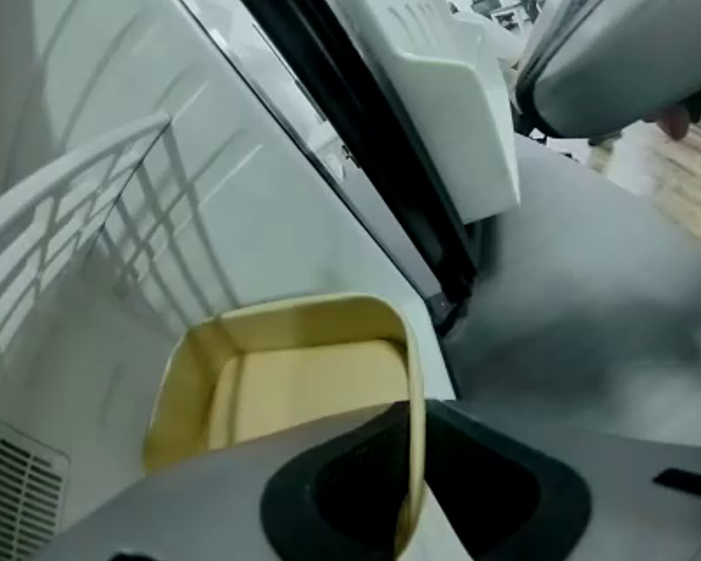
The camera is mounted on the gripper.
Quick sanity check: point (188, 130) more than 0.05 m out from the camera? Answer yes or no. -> Yes.
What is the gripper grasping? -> The rim of a yellow container
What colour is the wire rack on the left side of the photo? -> White
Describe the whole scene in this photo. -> A gripper with black fingertips holds a yellow container by its edge inside what looks like an open white refrigerator. A white wire rack and a slatted vent are on the left, and an open door with a black seal and a white bin is at the upper right. Part of a wood-look floor shows at the far right.
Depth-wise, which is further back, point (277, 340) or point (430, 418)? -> Point (277, 340).
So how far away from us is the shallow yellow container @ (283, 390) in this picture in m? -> 0.164 m.
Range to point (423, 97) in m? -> 0.143 m.
